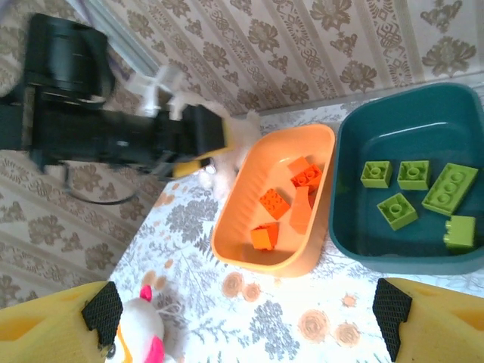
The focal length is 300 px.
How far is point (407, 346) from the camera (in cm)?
7.8
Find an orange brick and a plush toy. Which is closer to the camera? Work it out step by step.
Orange brick: at (271, 200), depth ≈ 48.5 cm
Plush toy: at (138, 342), depth ≈ 41.2 cm
Depths: 41.2 < 48.5
Answer: plush toy
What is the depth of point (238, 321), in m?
0.41
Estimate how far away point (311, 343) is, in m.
0.34
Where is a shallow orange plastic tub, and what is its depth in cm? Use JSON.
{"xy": [265, 170], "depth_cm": 54.4}
